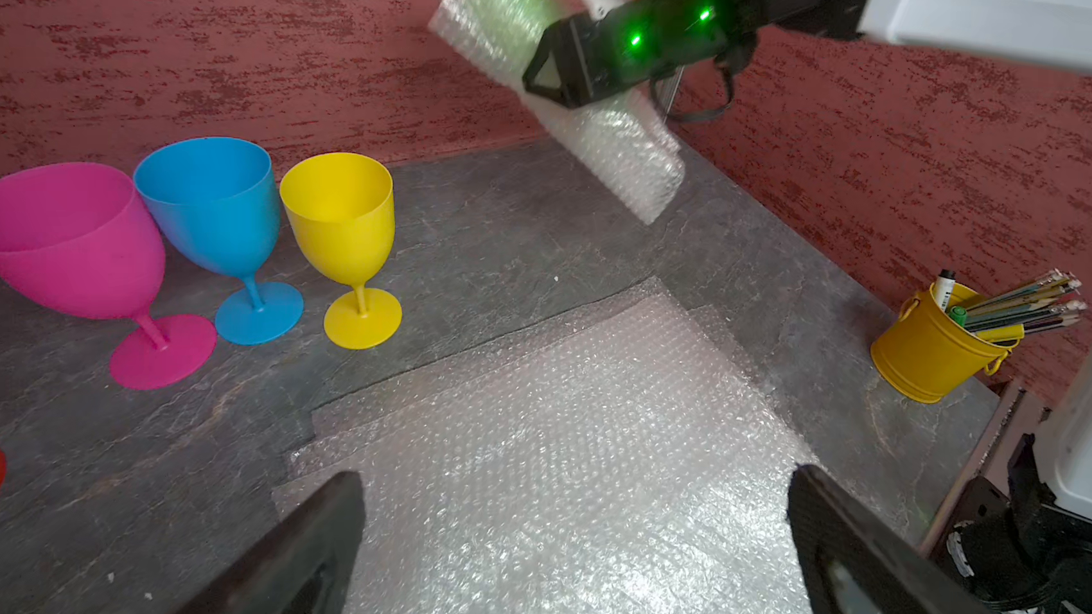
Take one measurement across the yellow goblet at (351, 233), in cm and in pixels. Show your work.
Actual size: about 18.6 cm
Endpoints: (325, 154), (386, 340)
Size in pixels = sqrt((386 - 325)^2 + (340 - 154)^2) = 196 px
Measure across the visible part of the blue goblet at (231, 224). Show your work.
Actual size: about 18.4 cm
Endpoints: (185, 141), (290, 328)
Size in pixels = sqrt((290 - 185)^2 + (328 - 141)^2) = 214 px
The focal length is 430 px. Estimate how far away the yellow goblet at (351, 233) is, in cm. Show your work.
Distance from the camera = focal length * actual size / size in pixels = 430 * 18.6 / 196 = 40.8 cm
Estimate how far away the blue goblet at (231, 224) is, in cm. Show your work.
Distance from the camera = focal length * actual size / size in pixels = 430 * 18.4 / 214 = 37.0 cm
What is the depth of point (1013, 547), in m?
0.349
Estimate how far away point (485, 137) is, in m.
0.749
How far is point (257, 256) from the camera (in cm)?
36.9
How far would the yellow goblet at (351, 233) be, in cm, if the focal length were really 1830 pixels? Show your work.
Distance from the camera = focal length * actual size / size in pixels = 1830 * 18.6 / 196 = 173.7 cm
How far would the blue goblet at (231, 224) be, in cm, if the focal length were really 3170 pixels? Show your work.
Distance from the camera = focal length * actual size / size in pixels = 3170 * 18.4 / 214 = 272.6 cm
